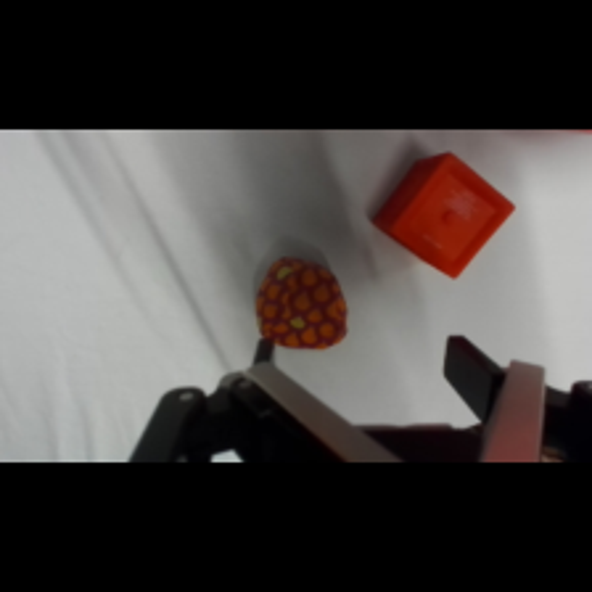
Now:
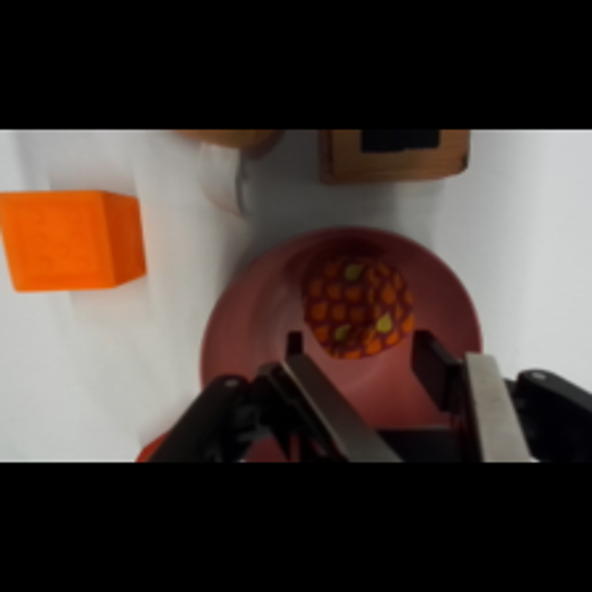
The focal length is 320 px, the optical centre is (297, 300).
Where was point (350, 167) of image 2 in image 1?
out of view
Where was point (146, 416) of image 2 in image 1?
[367, 179]
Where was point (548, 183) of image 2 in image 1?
out of view
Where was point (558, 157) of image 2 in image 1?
out of view
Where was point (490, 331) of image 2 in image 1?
out of view
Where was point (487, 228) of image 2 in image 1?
out of view
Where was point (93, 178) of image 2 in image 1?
out of view
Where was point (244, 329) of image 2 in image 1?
out of view
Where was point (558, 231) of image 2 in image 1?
out of view
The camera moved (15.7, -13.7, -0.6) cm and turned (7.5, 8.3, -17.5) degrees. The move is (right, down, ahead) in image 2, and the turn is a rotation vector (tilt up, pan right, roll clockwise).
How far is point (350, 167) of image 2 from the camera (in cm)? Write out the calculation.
Same point in image 1: out of view, so can't triangulate
Depth ≈ 18.2 cm
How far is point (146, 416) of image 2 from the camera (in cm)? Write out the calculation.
Same point in image 1: (367, 179)
Lens distortion: small
Corrected for the turn = (367, 179) rotated by (-7.5, -8.3, 17.5) degrees = (343, 245)
Parallax in x = 343 - 146 = 197 px
Pixels from centre = 343 - 297 = 46 px
Depth = (focal length * move right - pixels from centre * move ahead) / parallax = (320 * 15.7 - 46 * (-0.6)) / 197 = (5024 - (-27.6)) / 197 = 5051.6 / 197 = 25.6 cm
